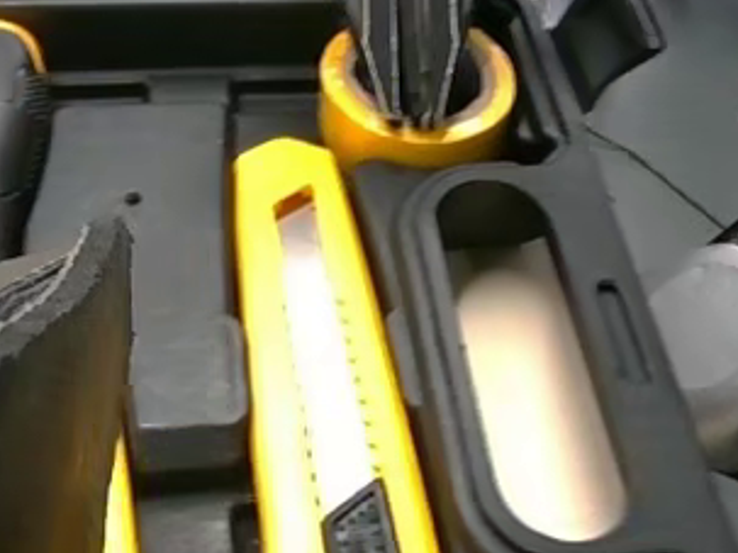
pixel (x=505, y=215) → pixel (x=593, y=342) length (centimetres) ... 4
the yellow tape roll at (x=471, y=123) observed depth (centimetres) ... 24
pixel (x=40, y=193) farther than pixel (x=159, y=520) by (centimetres) ... 5
